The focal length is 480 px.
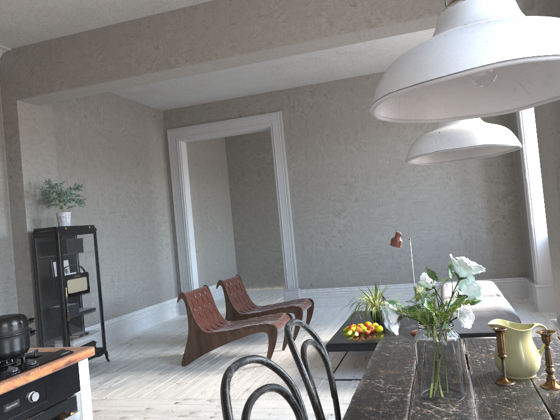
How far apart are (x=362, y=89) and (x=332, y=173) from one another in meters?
1.28

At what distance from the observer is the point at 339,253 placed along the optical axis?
23.1ft

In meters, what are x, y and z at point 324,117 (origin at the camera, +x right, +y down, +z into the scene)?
(0.35, -1.35, 7.11)

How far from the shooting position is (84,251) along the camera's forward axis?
196 inches

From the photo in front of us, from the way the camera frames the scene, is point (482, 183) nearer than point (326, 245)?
Yes

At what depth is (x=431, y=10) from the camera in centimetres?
376

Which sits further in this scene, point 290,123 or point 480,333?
point 290,123

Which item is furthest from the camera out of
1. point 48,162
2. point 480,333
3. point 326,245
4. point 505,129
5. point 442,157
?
point 326,245

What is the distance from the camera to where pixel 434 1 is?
375cm

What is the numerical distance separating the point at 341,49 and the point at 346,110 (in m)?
1.31

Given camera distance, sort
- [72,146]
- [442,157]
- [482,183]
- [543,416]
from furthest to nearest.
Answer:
1. [482,183]
2. [72,146]
3. [442,157]
4. [543,416]

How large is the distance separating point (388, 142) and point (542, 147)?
314 centimetres

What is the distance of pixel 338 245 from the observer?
706 centimetres

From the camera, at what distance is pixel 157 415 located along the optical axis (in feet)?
11.4

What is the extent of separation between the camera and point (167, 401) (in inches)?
147

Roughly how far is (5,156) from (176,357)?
269cm

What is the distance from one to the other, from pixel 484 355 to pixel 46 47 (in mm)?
4849

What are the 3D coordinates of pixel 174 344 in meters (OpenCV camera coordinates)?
(-1.49, 1.58, 5.68)

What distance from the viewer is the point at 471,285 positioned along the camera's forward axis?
1.43m

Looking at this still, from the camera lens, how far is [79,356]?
189 cm

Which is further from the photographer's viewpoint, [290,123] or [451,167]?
[290,123]

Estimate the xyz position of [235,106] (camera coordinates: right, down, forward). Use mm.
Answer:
(-1005, -1604, 7499)

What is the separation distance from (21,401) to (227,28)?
135 inches
